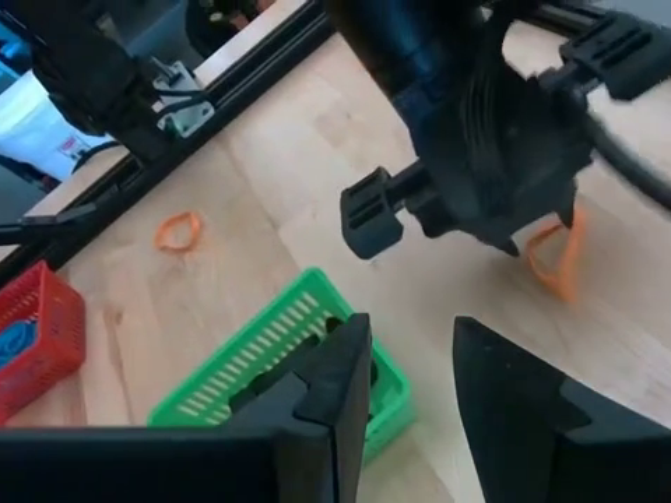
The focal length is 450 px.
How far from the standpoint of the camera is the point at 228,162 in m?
0.518

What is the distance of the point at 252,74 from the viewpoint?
563 millimetres

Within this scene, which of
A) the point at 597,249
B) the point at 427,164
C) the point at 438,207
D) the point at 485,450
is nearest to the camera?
the point at 485,450

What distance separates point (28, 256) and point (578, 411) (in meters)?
0.656

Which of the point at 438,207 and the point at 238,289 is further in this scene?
the point at 238,289

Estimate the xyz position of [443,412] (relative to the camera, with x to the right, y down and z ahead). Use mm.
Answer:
(66, 97, 267)

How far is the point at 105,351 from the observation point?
17.85 inches

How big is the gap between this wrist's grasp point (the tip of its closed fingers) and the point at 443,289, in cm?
20.9

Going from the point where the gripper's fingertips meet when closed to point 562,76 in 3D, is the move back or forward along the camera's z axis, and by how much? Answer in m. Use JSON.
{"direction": "forward", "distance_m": 0.103}

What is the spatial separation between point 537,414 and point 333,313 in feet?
0.852

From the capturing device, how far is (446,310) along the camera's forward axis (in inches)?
11.80

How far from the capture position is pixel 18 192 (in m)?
3.015

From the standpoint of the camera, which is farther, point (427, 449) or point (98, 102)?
point (98, 102)

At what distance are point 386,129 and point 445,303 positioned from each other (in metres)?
0.191

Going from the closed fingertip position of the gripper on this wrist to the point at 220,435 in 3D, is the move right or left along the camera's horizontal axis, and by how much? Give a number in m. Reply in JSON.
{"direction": "left", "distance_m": 0.028}

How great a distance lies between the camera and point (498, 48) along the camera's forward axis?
0.187 metres

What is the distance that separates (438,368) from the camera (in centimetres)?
28.3

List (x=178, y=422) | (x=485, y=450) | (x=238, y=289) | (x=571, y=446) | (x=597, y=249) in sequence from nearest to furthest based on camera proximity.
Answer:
(x=571, y=446) < (x=485, y=450) < (x=597, y=249) < (x=178, y=422) < (x=238, y=289)

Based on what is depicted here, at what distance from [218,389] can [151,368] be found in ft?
0.420

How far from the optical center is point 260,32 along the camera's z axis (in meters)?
0.632

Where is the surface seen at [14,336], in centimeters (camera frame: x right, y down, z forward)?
(-32.1, 8.5, 47.8)

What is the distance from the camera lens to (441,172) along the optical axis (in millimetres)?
207

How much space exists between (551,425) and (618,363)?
0.219m

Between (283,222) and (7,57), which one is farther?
(7,57)

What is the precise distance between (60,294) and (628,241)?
0.507m

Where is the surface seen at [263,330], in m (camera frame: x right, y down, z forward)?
(-0.047, 0.053, 0.306)

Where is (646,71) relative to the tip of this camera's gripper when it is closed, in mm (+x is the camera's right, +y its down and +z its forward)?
(119, -99, 82)
